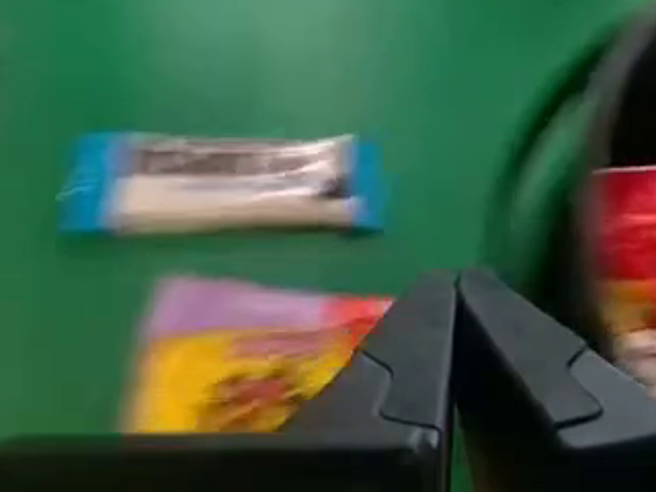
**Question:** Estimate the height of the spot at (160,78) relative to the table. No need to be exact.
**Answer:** It's 0 centimeters up.

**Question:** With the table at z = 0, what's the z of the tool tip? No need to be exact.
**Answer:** The tips are 10 centimeters up.

